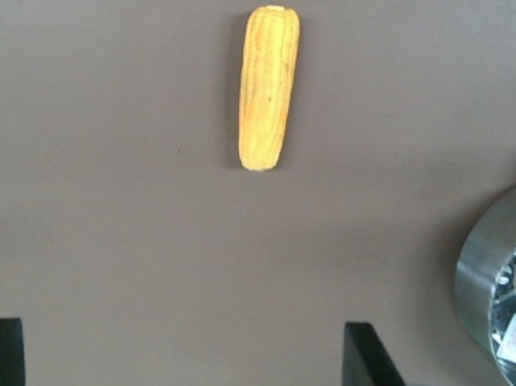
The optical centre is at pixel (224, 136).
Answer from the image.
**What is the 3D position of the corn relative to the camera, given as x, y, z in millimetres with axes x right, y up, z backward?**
(43, 97, -496)

